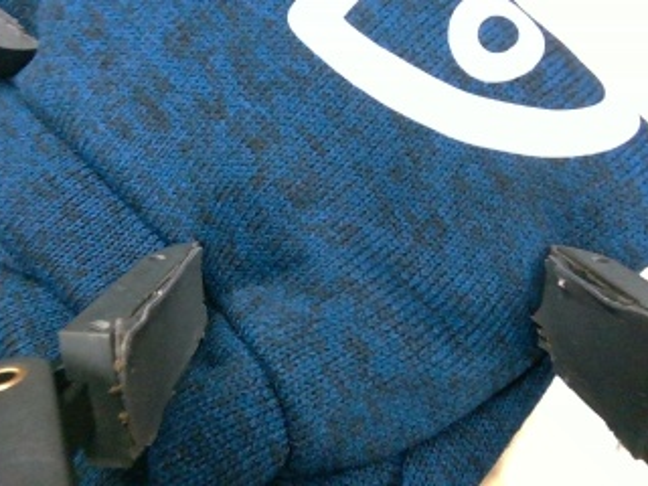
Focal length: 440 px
The camera depth at pixel column 406, row 165 is 10.5cm.
Pixel column 322, row 248 lies at roughly 9.9cm from the camera.
Pixel column 136, row 300 lies at roughly 7.3cm from the camera.
From the viewpoint of this photo, pixel column 248, row 379 is 8.9cm away.
Of pixel column 21, row 383 and pixel column 412, row 193, the more distant from the viewpoint is pixel column 412, row 193.
The range from the camera to pixel column 199, row 231 is 10.1cm.
